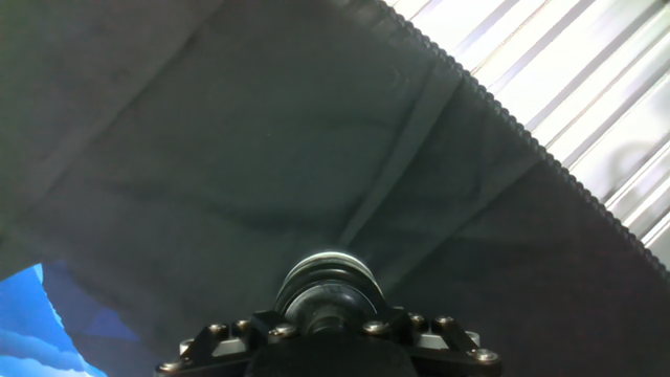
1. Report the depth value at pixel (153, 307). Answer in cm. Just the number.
34.9
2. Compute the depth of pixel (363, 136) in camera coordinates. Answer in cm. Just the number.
35.2
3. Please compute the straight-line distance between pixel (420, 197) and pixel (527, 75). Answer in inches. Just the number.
4.8
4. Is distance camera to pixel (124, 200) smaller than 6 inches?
No
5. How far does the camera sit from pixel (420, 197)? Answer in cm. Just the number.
35.2
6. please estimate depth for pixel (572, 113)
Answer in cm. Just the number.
35.8
